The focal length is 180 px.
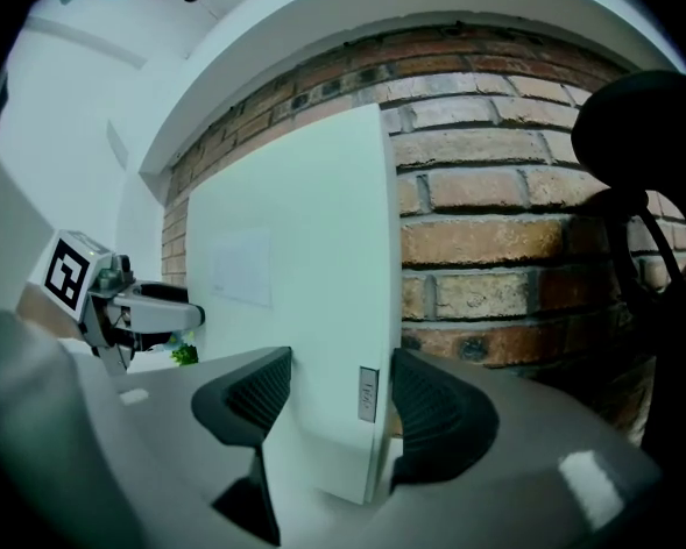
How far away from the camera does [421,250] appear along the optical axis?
180mm

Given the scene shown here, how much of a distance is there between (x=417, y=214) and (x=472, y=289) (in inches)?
3.92

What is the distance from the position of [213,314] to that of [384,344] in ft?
0.463

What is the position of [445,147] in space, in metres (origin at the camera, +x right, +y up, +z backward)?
(0.122, 0.149, -0.160)

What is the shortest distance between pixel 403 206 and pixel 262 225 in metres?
0.153

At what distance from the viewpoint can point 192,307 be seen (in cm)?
14.0

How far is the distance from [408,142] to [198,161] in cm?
59.9

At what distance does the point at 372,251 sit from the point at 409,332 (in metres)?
0.145

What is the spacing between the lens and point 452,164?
160 mm

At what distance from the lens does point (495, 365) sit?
0.149 meters

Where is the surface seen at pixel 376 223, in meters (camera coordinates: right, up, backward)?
(0.016, 0.023, -0.078)

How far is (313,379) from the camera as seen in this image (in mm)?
95

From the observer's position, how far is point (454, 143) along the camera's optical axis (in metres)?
0.156

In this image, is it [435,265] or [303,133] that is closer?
[303,133]

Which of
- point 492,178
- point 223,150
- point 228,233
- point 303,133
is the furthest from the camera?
point 223,150

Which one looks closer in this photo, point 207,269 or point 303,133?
point 303,133

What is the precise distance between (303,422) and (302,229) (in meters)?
0.126

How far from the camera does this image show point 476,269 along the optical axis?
6.22 inches

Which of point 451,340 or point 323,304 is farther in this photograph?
point 451,340

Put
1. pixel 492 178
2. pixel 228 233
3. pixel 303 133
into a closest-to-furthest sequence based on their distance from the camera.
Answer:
pixel 303 133 → pixel 228 233 → pixel 492 178

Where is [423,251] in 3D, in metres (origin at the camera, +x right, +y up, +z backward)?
(0.087, 0.024, -0.179)

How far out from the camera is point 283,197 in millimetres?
95

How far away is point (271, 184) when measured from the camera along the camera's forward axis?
9.7 centimetres
